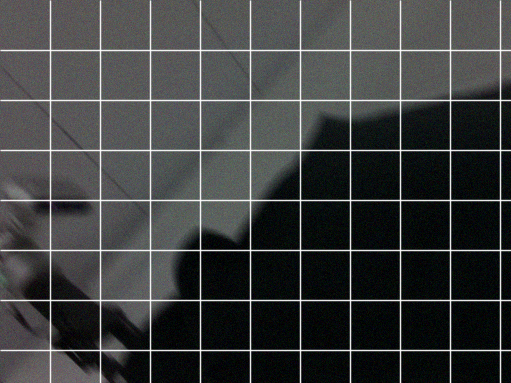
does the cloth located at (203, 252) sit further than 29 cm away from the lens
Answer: yes
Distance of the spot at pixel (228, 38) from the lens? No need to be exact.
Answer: 109 cm
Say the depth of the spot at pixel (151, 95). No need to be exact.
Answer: 100 cm
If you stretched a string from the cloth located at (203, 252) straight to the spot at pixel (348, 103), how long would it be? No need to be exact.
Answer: 34 cm
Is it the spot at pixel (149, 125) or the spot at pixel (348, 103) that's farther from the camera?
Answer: the spot at pixel (149, 125)
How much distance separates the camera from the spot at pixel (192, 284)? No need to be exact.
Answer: 52 cm
